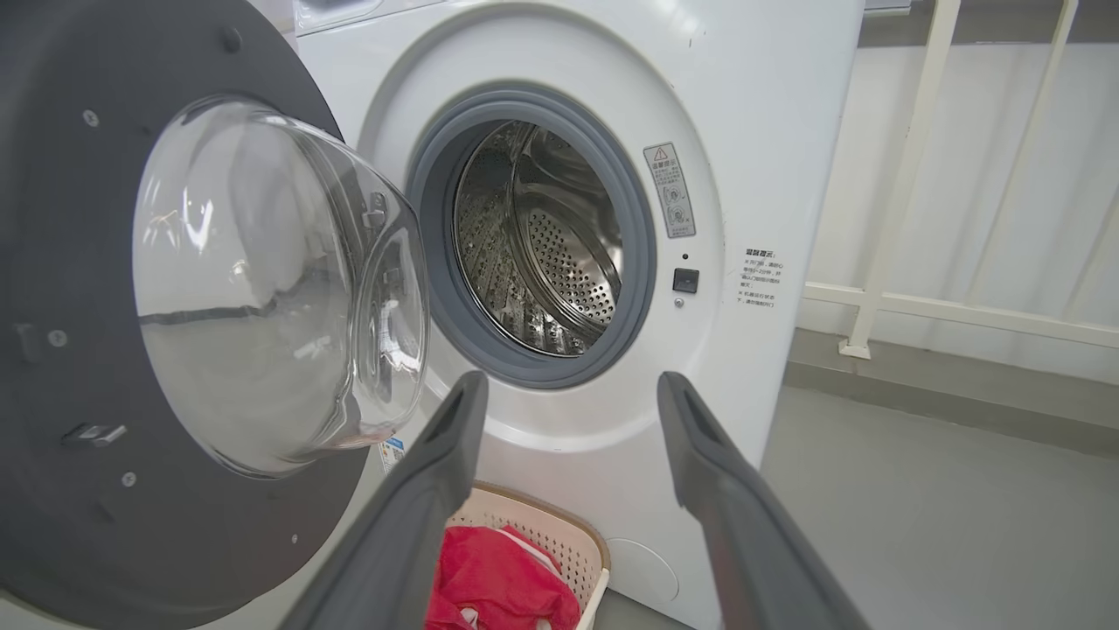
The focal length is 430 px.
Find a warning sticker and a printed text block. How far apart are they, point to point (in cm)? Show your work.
Warning sticker: at (670, 190), depth ≈ 37.4 cm
Printed text block: at (760, 266), depth ≈ 34.2 cm
Gap in the image plane ≈ 9.4 cm
Depth gap = 37.4 - 34.2 = 3.2 cm
Distance = √(gap in the image plane² + depth gap²) = √(9.4² + 3.2²) = 9.9 cm
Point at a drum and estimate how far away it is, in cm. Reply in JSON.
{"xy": [542, 255], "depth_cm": 83.3}
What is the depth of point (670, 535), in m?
0.477
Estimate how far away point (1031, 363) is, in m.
0.978
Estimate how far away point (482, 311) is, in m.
0.626
